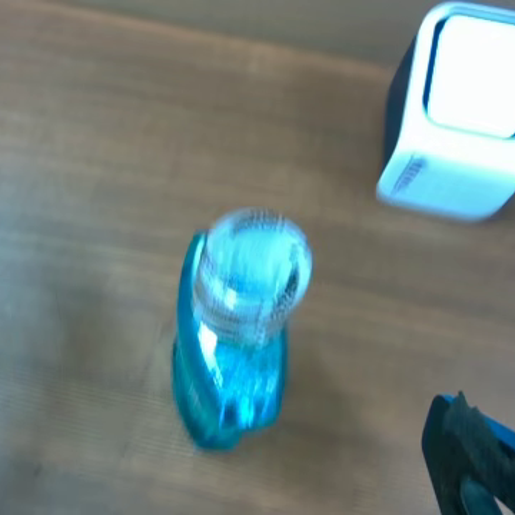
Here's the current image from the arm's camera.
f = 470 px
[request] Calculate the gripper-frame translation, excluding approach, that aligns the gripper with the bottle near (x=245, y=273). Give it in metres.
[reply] 0.015 metres right / 0.012 metres up.
